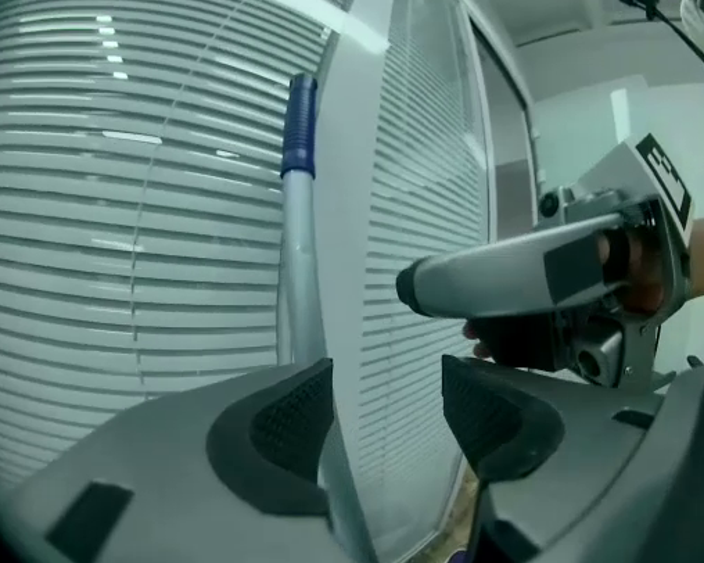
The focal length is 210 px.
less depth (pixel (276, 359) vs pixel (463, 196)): pixel (276, 359)
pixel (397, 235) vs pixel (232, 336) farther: pixel (397, 235)
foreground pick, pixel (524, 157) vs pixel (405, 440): pixel (405, 440)
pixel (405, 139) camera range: 13.0 in
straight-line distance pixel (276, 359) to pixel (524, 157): 70.7 in
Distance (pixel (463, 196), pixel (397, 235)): 10.3 in
